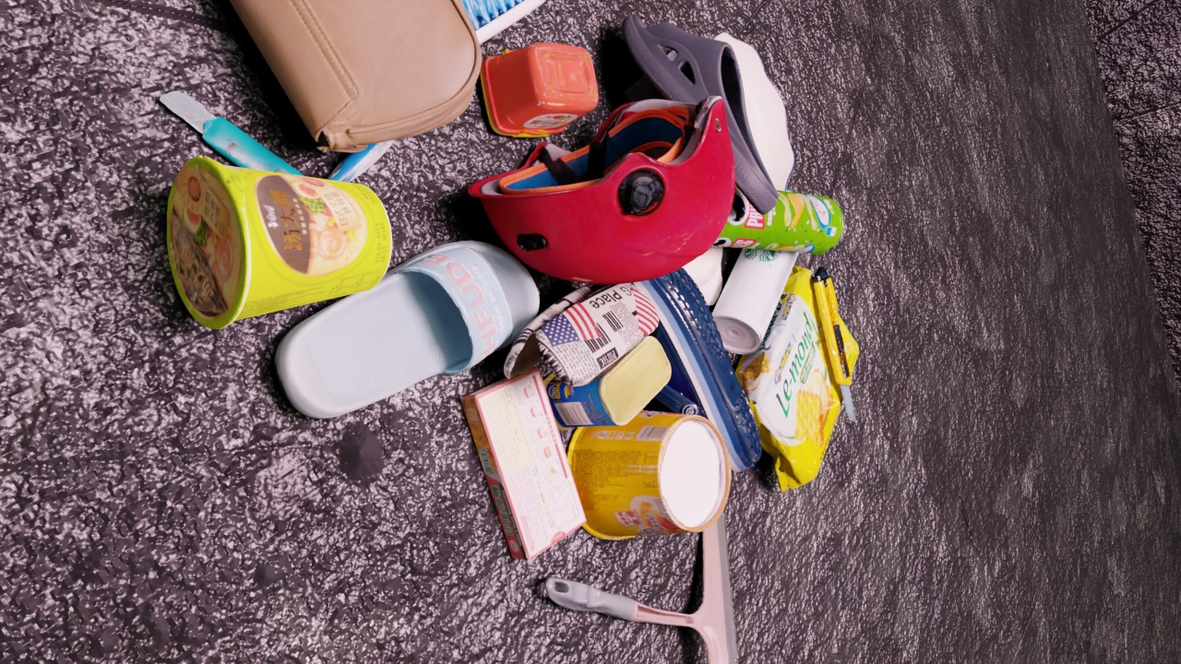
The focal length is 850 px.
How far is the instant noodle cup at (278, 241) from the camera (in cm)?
59.2
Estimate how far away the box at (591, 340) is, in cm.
76.4
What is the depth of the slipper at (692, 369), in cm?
88.2
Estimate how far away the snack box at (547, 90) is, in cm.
78.9
